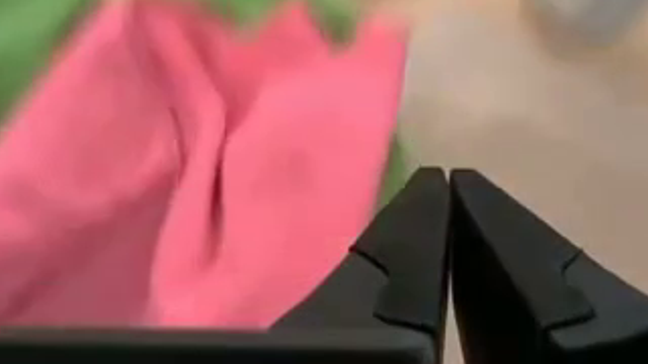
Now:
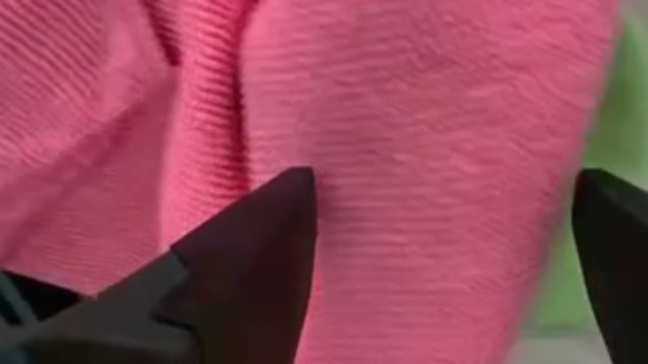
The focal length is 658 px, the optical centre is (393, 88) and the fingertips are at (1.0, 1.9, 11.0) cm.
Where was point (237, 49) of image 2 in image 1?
[221, 150]
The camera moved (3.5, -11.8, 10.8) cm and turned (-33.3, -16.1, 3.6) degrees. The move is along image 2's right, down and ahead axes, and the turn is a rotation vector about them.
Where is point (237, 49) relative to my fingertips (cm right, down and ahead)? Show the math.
Same point in image 1: (221, 150)
Lens distortion: small
Corrected for the turn = (221, 150) rotated by (33.3, 16.1, -3.6) degrees = (397, -252)
Disparity in y = -252 − 49 = -301 px
Pixels from centre = -252 − 88 = -340 px
Depth = (focal length × move down − pixels from centre × move ahead) / disparity = (658 × (-11.8) − (-340) × 10.8) / (-301) = (-7764.4 − (-3672)) / (-301) = -4092.4 / (-301) = 13.6 cm
Right of the camera = (x − centre x) × depth / focal length = (237 − 393) × 13.6 / 658 = -3.2 cm
Down from the camera = (y − centre y) × depth / focal length = (49 − 88) × 13.6 / 658 = -0.8 cm
Offset = (right, down, depth) − fingertips = (-3.2, -0.8, 13.6) − (1.0, 1.9, 11.0) = (-4.2, -2.7, 2.6) cm
Would closing now pinch that exact spot? no
